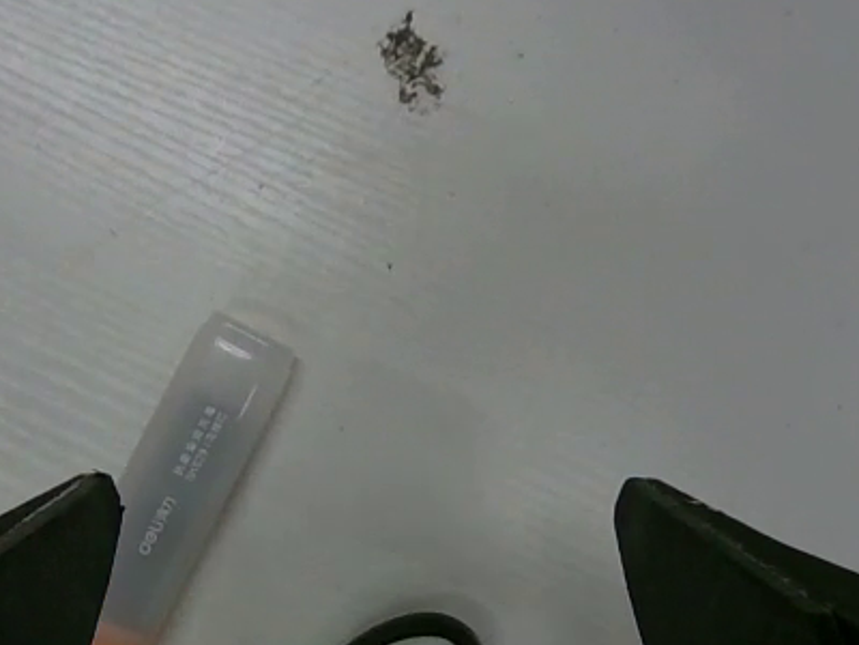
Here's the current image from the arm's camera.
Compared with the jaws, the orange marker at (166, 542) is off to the left.
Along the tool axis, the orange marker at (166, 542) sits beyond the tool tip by 14 mm.
